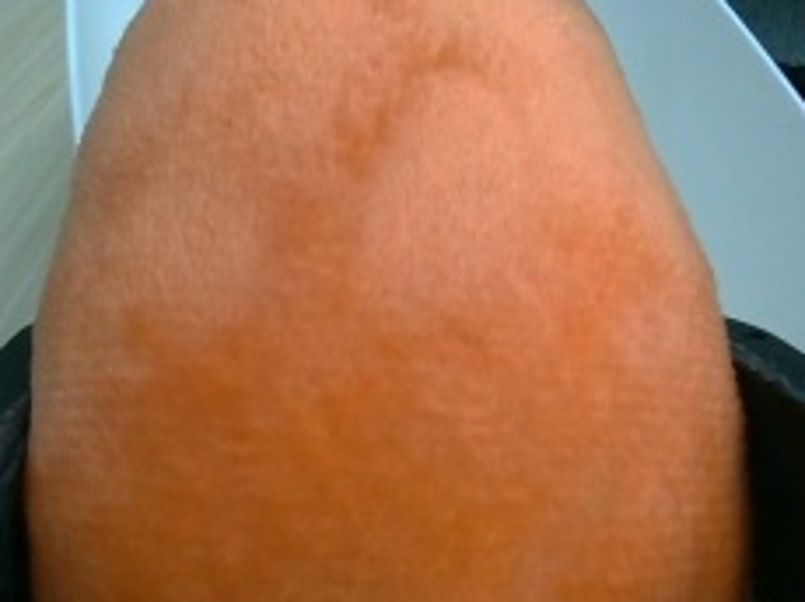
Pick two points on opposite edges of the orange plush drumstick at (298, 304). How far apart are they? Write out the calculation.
True size ≈ 6.3 cm
Opposite edges: (43, 304), (715, 304)
Size in pixels = 715 - 43 = 672 px
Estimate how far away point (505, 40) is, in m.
0.07
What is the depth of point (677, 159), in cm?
24.8
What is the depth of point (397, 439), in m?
0.06
